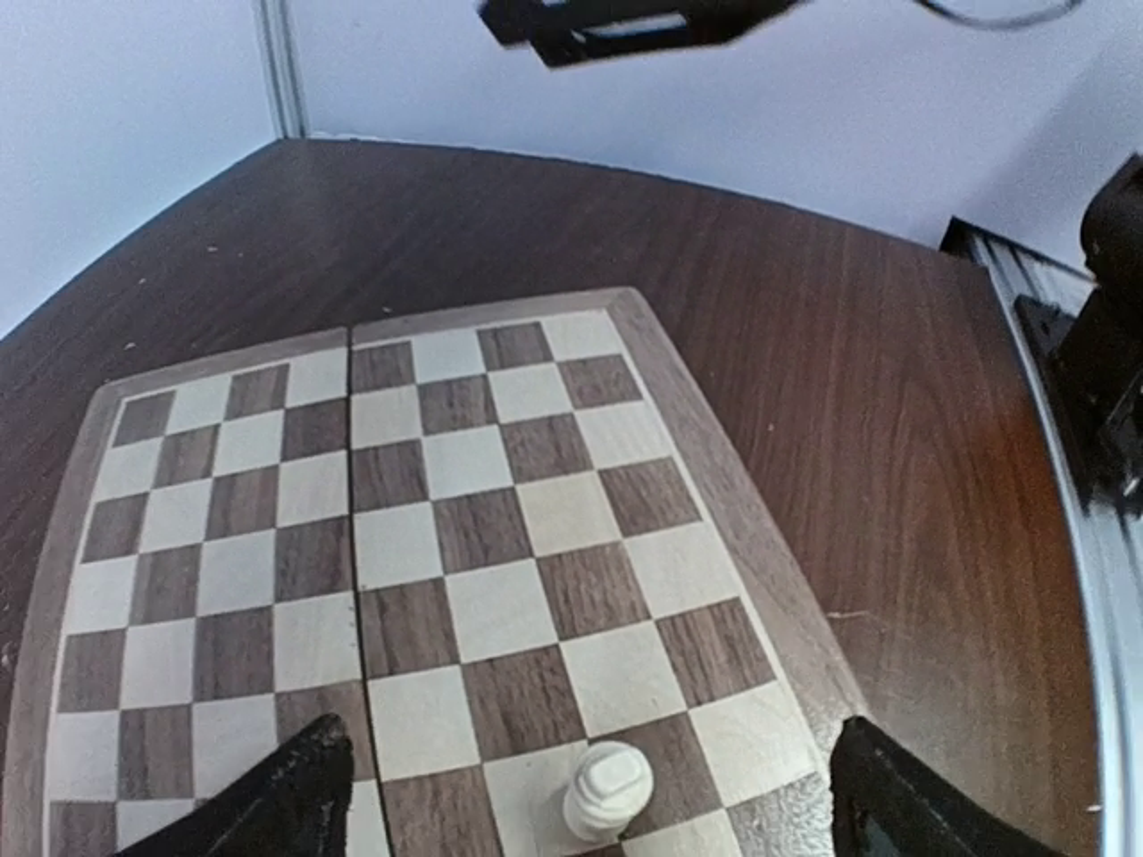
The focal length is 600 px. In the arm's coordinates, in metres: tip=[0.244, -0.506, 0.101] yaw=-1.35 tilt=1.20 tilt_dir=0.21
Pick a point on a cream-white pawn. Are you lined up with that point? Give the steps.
Cream-white pawn: at (613, 781)
Going straight down, the gripper lands at: (591, 772)
Offset right in the picture: about 0.004 m
Offset up in the picture: about -0.002 m
Picture right, in the arm's axes = (cos(yaw), sin(yaw)) = (cos(-1.35), sin(-1.35)) = (0.219, -0.976)
Picture up, in the arm's axes = (-sin(yaw), cos(yaw)) = (0.976, 0.219)
Move = offset right * picture right + offset up * picture up = 0.004 * (0.219, -0.976) + (-0.002) * (0.976, 0.219) = (-0.001, -0.004) m
Target = tip + move = (0.244, -0.506) + (-0.001, -0.004) = (0.243, -0.510) m
Distance to move = sqrt((-0.001)^2 + (-0.004)^2) = 0.004 m
Lined up (within 0.02 m)? 0.004 < 0.02, so yes
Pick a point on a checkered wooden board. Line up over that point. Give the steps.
Checkered wooden board: at (442, 540)
Going straight down, the gripper lands at: (591, 772)
Offset right in the picture: about -0.048 m
Offset up in the picture: about 0.086 m
Picture right, in the arm's axes = (cos(yaw), sin(yaw)) = (cos(-1.35), sin(-1.35)) = (0.219, -0.976)
Picture up, in the arm's axes = (-sin(yaw), cos(yaw)) = (0.976, 0.219)
Move = offset right * picture right + offset up * picture up = -0.048 * (0.219, -0.976) + 0.086 * (0.976, 0.219) = (0.073, 0.066) m
Target = tip + move = (0.244, -0.506) + (0.073, 0.066) = (0.317, -0.440) m
Distance to move = sqrt(0.073^2 + 0.066^2) = 0.098 m
Lined up before moving (within 0.02 m)? 0.098 >= 0.02, so no
